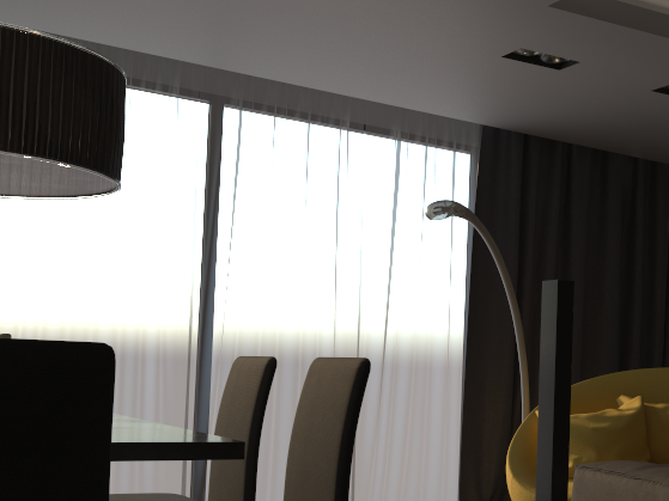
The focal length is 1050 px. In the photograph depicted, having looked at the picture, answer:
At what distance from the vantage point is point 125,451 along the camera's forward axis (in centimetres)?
230

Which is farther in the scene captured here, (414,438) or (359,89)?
(414,438)

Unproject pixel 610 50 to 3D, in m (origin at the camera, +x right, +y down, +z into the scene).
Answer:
(1.32, -0.96, 4.98)

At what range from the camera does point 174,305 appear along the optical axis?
239 inches

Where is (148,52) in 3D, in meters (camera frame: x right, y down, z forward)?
(-0.92, -1.00, 5.61)

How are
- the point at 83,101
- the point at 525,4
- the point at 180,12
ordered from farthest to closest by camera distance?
the point at 180,12 > the point at 525,4 > the point at 83,101

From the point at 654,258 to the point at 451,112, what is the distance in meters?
2.14

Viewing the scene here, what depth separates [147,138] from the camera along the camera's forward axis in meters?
6.09

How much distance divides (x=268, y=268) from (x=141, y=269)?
0.78m

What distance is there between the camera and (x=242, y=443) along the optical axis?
2403 mm

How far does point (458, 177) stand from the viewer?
7.16 metres

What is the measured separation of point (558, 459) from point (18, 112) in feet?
6.63

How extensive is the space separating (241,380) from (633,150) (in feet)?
14.2

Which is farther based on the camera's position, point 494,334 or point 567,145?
point 567,145

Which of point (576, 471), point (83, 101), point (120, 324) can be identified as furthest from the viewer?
point (120, 324)

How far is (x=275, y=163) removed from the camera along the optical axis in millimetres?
6497

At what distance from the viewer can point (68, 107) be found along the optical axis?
2.76m

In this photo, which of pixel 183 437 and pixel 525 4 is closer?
pixel 183 437

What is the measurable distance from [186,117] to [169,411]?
5.46ft

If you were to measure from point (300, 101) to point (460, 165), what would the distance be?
1.25m

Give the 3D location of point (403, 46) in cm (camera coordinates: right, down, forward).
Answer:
(34, -99, 517)

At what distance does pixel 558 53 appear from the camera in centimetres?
508

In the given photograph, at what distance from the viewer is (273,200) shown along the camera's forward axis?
647 centimetres
